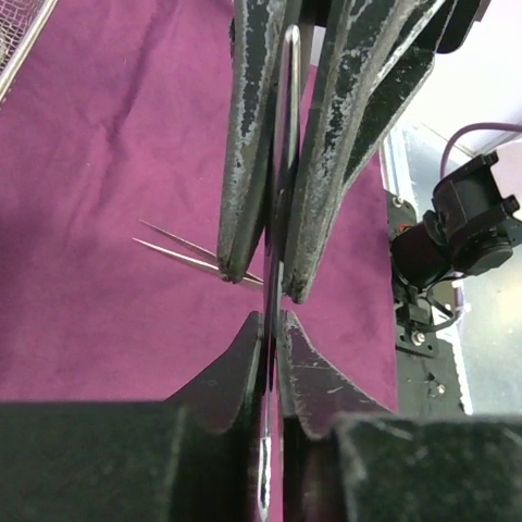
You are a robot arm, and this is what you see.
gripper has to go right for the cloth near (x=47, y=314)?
No

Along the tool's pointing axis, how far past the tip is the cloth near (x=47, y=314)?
2.9 inches

